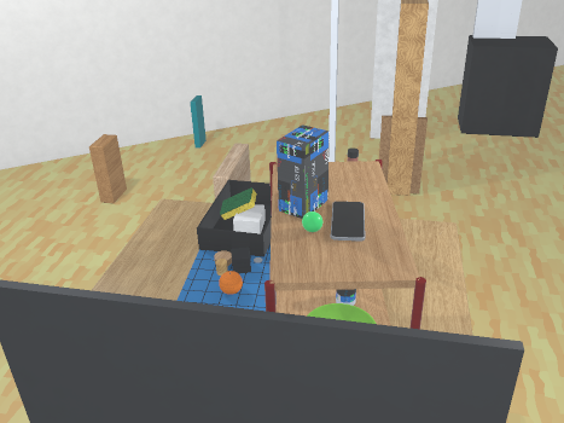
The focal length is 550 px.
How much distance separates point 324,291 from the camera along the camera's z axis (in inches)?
55.90

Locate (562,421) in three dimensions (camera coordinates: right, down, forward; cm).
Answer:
(97.1, 72.5, 193.6)

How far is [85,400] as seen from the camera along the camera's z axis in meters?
1.199

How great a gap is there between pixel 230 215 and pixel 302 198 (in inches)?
22.43

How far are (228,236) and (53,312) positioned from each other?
594 mm

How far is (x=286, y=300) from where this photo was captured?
1.396 m

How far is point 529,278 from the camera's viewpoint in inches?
102.03

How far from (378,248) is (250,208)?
0.651 metres

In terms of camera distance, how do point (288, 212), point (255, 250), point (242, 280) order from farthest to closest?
point (255, 250) → point (242, 280) → point (288, 212)

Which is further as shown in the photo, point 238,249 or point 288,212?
point 238,249

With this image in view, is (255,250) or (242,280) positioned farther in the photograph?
(255,250)

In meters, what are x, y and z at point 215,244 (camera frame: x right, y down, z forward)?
(-0.194, 0.097, 1.601)

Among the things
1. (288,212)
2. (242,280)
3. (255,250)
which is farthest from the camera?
(255,250)

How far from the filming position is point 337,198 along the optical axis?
1.247 meters

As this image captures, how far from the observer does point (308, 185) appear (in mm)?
1144

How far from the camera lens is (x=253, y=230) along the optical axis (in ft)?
5.421

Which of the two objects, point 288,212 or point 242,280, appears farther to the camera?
point 242,280

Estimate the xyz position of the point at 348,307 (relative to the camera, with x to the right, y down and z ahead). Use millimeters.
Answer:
(158, 227, 1309)

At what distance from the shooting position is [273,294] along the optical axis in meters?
1.002

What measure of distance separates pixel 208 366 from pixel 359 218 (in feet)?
1.401

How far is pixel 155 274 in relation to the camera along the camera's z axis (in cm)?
152.6

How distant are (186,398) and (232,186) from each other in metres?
0.847

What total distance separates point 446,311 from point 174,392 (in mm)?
684
